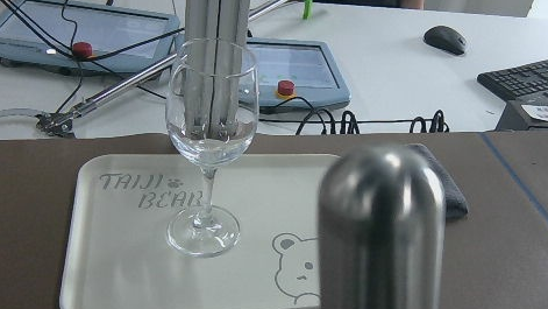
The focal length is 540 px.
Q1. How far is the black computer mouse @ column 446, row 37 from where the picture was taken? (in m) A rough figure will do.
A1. 1.28 m

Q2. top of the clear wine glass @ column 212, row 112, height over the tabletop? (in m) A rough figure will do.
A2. 0.19 m

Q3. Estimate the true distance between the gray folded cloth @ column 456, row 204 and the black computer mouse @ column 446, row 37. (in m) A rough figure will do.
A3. 0.74 m

